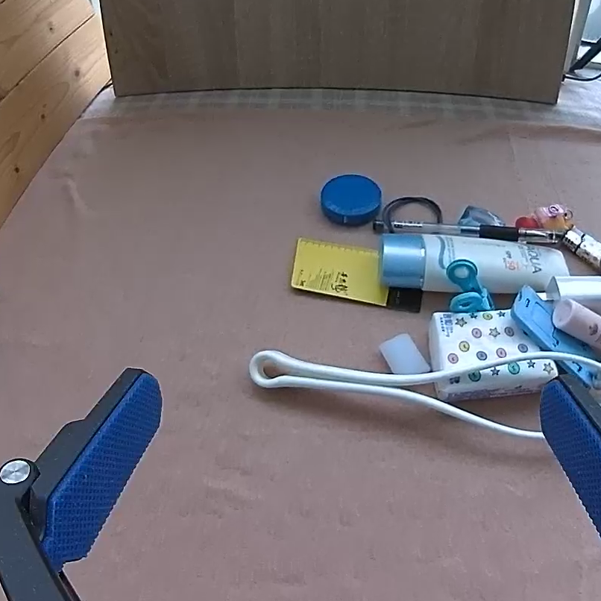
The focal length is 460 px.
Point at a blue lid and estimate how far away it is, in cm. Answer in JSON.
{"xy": [350, 198], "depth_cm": 36.8}
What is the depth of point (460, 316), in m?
0.280
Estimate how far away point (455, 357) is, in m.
0.260
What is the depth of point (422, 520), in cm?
22.0
